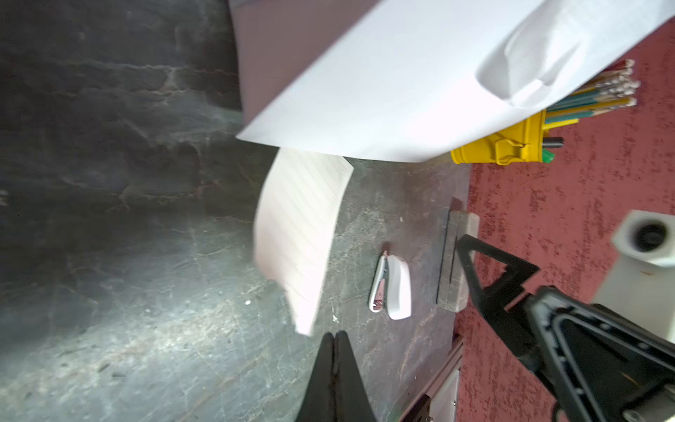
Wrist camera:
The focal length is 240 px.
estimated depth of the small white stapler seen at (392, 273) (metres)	0.252
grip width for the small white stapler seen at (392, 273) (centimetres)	4.0
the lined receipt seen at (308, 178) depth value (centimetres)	17.8
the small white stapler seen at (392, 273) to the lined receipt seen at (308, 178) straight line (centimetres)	14.0
